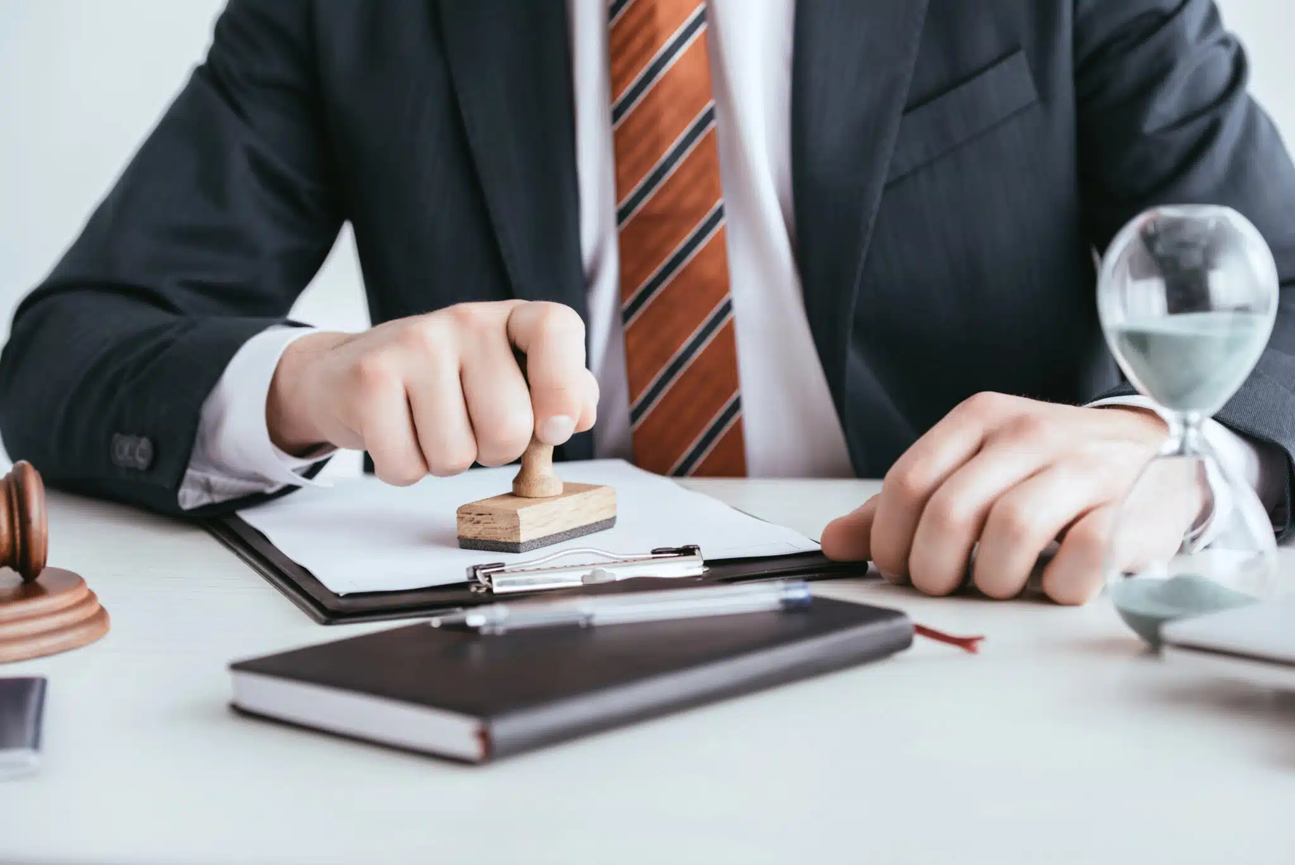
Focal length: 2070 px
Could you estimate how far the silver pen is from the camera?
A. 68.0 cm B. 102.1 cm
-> A. 68.0 cm
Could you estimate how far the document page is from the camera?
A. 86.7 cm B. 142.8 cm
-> A. 86.7 cm
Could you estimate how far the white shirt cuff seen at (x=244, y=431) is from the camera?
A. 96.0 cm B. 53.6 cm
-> A. 96.0 cm
